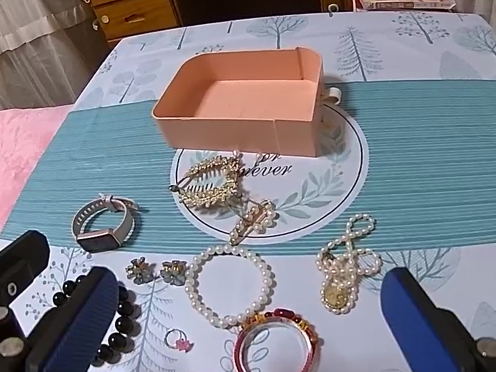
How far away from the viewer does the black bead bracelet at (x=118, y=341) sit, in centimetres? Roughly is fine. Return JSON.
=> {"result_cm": 26}
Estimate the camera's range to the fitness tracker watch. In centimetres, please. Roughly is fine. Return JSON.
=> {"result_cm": 33}
